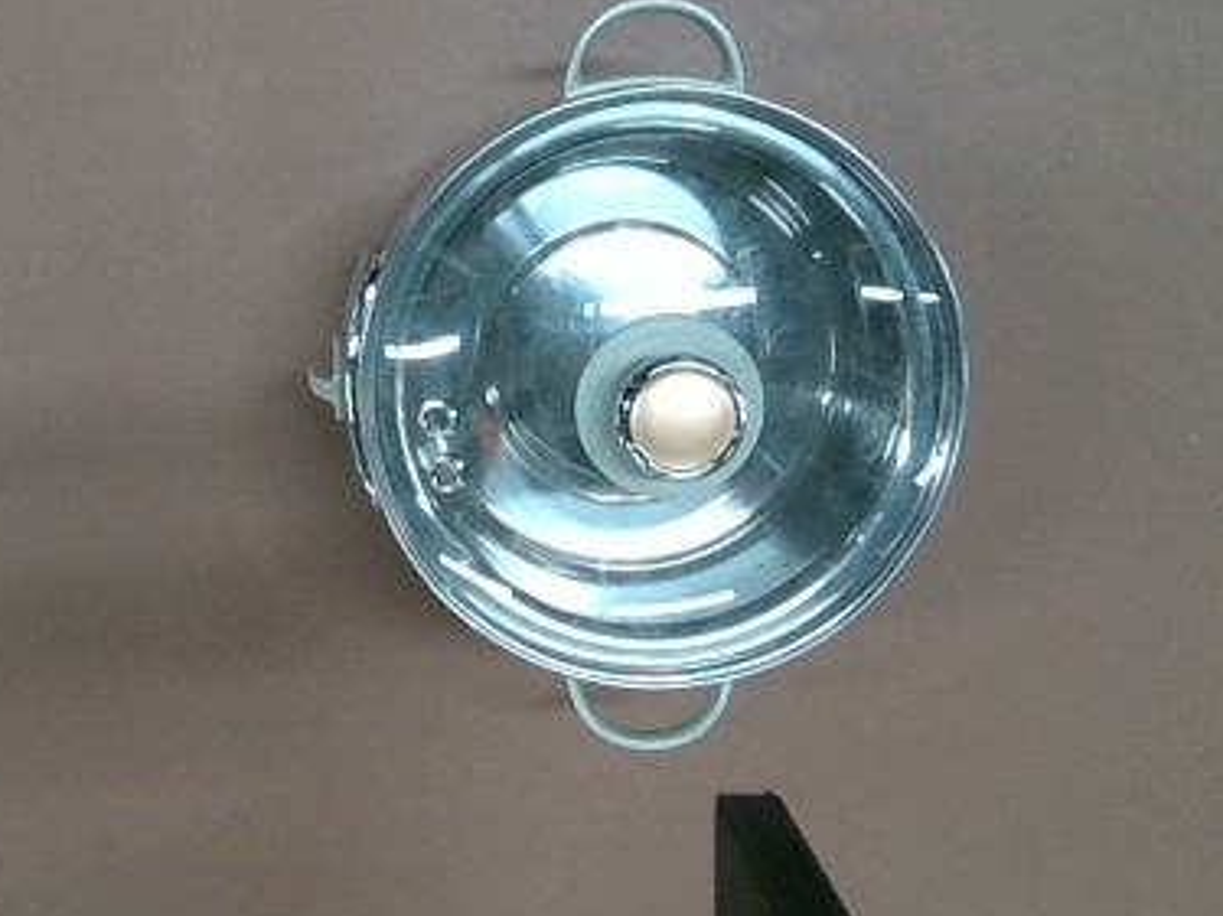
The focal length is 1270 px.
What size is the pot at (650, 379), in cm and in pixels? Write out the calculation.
Real span ≈ 23.9 cm
Edge pixels: (449, 601), (874, 168)
Apparent span = √((874 - 449)² + (601 - 168)²) = 607 px
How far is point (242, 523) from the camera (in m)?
0.644
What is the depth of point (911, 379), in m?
0.514
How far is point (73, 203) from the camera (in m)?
0.626
